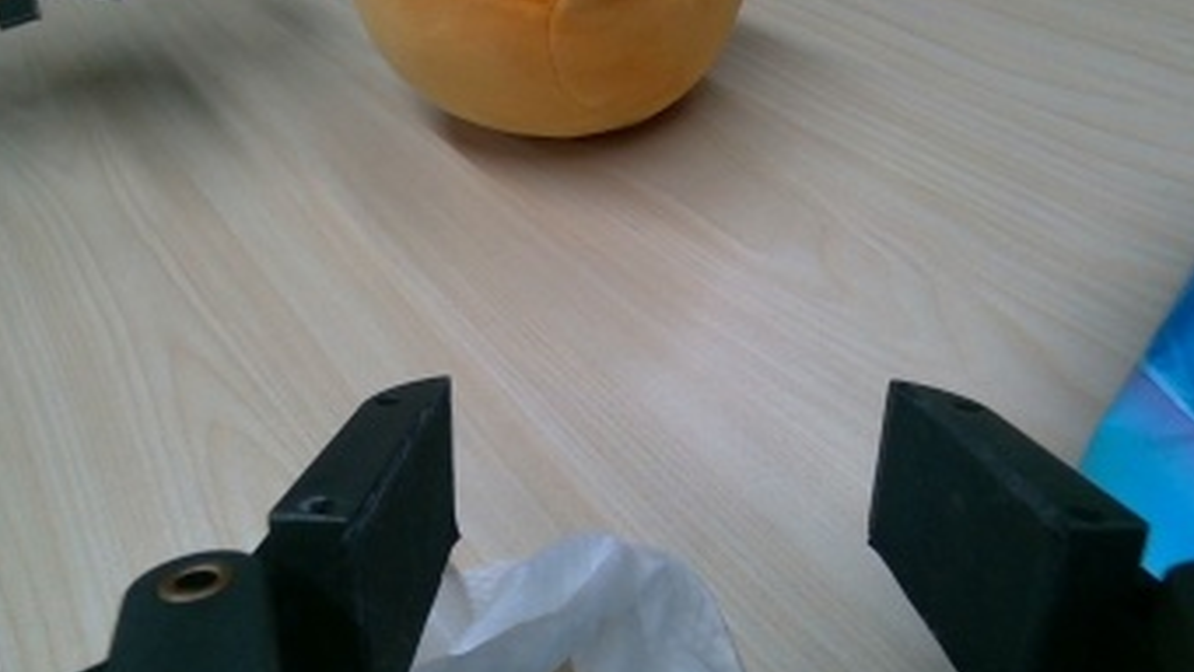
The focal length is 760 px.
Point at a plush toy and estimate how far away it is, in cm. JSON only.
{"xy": [547, 43], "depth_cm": 22.5}
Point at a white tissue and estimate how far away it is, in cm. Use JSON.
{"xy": [600, 607], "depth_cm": 13.8}
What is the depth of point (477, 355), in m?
0.224
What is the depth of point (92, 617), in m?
0.185
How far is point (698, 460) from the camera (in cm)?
19.2
